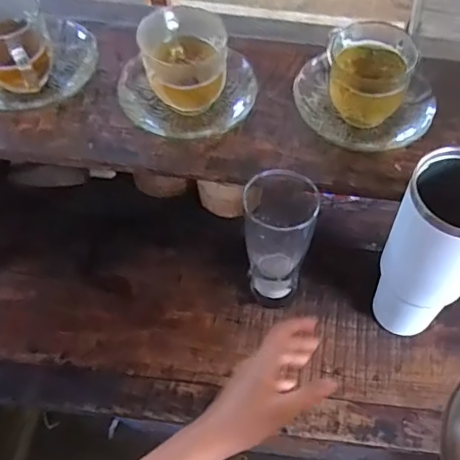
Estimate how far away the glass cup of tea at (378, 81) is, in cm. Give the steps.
Edge pixels: (368, 21), (368, 129)
True size ~ 10.7 cm
Size in the image = 129 - 21 = 108 px
Focal length ~ 510 px
Distance from the camera = focal length * true size / size in the image = 510 * 10.7 / 108 = 50.5 cm
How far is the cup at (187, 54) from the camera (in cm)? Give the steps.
Edge pixels: (182, 6), (182, 113)
True size ~ 10.5 cm
Size in the image = 113 - 6 = 107 px
Distance from the camera = focal length * true size / size in the image = 510 * 10.5 / 107 = 50.0 cm
